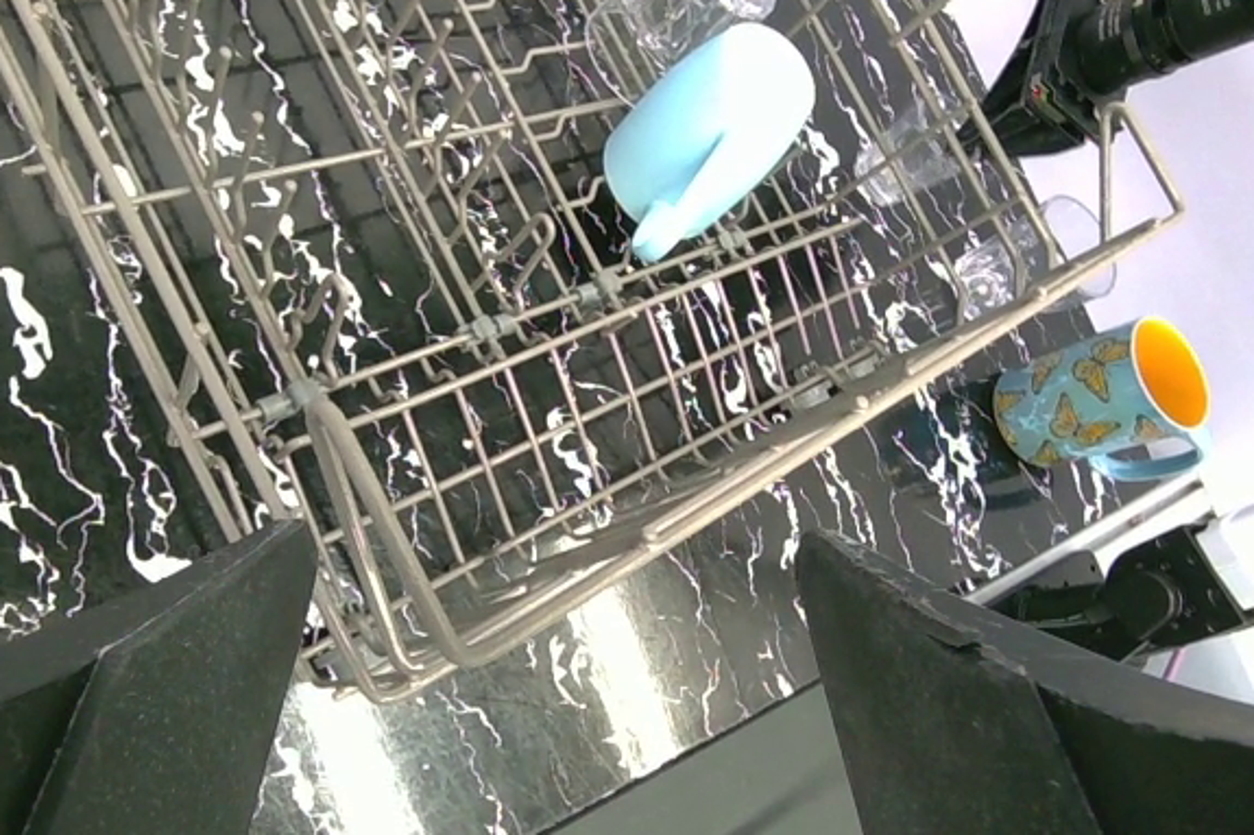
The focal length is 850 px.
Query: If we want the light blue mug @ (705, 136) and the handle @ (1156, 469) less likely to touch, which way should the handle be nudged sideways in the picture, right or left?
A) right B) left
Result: A
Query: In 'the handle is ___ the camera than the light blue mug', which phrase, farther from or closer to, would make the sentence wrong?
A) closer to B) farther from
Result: A
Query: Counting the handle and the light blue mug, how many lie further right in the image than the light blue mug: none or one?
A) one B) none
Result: A
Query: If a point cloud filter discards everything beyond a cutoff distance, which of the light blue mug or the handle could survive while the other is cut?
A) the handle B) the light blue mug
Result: B
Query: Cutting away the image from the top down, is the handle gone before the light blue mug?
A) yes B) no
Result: B
